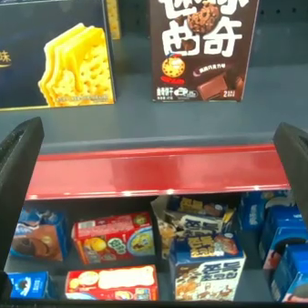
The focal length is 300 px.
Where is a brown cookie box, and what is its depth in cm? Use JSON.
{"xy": [202, 39], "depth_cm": 26.9}
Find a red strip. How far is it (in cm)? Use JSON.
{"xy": [144, 170], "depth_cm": 26.3}
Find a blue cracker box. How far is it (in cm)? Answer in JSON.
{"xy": [21, 54], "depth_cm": 27.9}
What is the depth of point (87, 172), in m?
0.27
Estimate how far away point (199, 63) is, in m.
0.28
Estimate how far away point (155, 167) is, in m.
0.26
